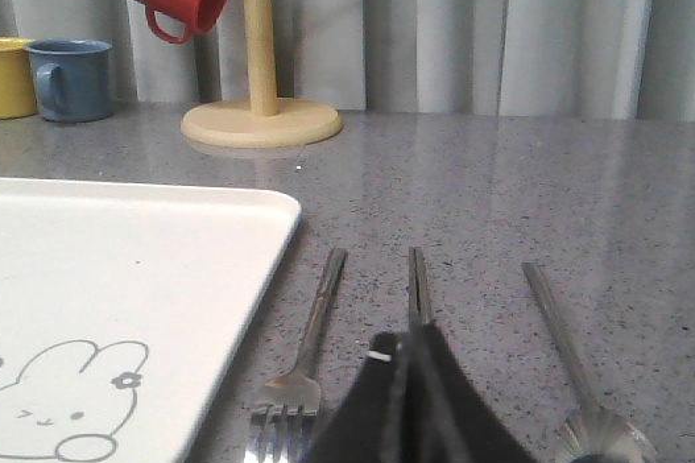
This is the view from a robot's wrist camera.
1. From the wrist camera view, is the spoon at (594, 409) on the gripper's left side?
no
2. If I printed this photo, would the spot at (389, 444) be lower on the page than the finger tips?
yes
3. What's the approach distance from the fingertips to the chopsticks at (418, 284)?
20.9 cm
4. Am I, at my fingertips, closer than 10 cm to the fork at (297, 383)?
no
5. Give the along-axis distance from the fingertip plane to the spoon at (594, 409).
11.5 cm
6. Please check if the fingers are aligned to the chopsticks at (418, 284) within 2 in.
no
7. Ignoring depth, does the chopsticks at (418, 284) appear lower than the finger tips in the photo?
no
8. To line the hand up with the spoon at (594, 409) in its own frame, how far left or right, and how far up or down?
right: 7.3 cm, down: 9.6 cm
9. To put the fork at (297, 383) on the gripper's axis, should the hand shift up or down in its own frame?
down
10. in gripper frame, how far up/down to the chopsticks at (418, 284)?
down: 9.1 cm
